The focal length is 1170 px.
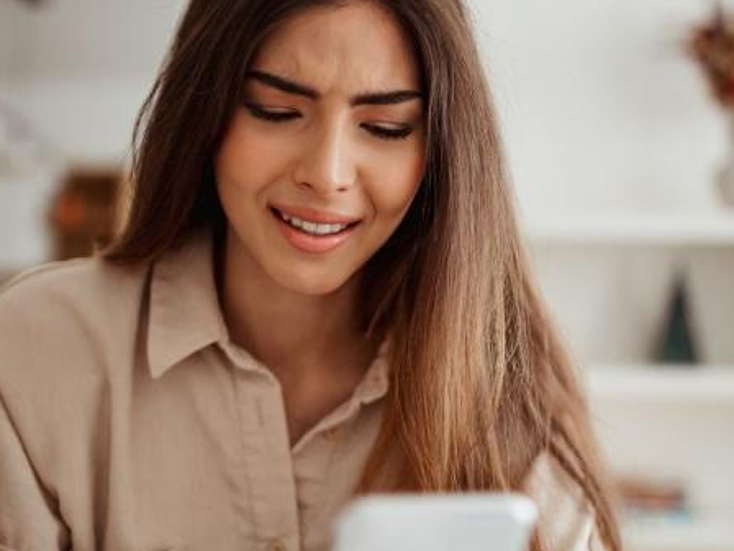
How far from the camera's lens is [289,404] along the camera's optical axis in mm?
1200

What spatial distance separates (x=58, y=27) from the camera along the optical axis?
382 centimetres

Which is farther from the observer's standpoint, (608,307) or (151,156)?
(608,307)

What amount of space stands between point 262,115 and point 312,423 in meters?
0.33

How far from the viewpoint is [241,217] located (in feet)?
3.60

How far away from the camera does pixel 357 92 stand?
1026 millimetres

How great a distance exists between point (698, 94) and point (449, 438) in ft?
8.83

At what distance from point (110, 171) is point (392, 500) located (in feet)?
10.9

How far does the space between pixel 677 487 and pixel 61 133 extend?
2215 mm

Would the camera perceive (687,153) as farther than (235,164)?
Yes

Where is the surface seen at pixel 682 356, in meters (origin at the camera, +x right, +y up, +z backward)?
(0.90, -0.23, -3.38)

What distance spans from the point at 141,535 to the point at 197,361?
181mm

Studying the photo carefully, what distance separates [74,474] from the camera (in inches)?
42.7

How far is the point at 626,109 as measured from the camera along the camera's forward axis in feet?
11.6

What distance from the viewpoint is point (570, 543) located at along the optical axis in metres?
1.08

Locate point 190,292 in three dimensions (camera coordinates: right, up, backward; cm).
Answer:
(-18, -2, -118)

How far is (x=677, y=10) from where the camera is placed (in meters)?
3.50

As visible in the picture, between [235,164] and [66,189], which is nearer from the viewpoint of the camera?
[235,164]

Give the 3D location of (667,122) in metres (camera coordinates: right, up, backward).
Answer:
(0.89, 0.45, -3.52)

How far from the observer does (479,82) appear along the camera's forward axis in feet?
3.64

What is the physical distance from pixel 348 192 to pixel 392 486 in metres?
0.29
